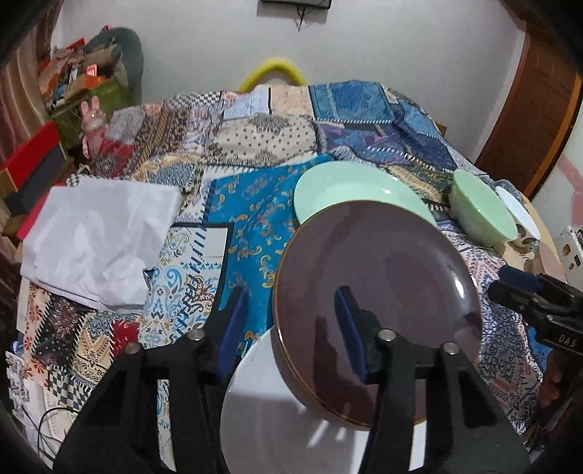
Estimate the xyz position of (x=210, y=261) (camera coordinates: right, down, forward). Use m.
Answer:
(-0.086, 0.027, 0.224)

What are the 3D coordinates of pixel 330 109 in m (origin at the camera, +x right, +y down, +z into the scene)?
(0.118, -0.393, 0.610)

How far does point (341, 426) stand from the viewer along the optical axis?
0.101 m

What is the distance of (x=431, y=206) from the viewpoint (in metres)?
0.269

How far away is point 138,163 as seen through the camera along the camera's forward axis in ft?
1.648

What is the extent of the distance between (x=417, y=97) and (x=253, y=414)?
6.421 feet

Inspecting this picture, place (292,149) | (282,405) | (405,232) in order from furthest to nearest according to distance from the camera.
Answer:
(292,149) → (405,232) → (282,405)

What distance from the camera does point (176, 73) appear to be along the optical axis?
100.0 centimetres

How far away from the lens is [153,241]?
350 millimetres

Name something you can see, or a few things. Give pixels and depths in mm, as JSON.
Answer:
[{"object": "white plate", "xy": [276, 408], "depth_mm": 108}, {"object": "brown plate", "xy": [379, 291], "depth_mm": 160}, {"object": "patchwork cloth", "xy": [233, 218], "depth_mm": 250}]

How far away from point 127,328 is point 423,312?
1.114 ft

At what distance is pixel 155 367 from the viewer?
61 millimetres

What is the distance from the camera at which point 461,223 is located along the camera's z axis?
249mm

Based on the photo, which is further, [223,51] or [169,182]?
[223,51]

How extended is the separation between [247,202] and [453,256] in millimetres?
236

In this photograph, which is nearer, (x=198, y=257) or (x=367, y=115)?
(x=198, y=257)

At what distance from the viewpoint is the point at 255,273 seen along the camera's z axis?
18.2 cm

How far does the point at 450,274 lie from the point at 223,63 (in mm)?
1512
